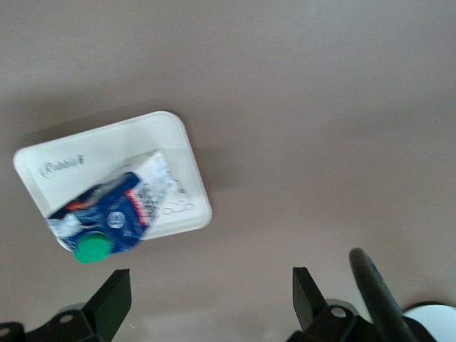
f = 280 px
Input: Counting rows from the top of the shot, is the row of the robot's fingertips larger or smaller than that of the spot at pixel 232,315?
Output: smaller
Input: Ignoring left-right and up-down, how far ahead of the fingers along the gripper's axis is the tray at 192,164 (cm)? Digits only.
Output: 29.9
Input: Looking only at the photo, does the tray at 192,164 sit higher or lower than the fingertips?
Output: higher
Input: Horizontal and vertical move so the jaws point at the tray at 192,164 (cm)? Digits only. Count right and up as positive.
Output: [-4.8, 3.7]
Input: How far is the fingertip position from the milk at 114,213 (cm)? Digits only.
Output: 16.7
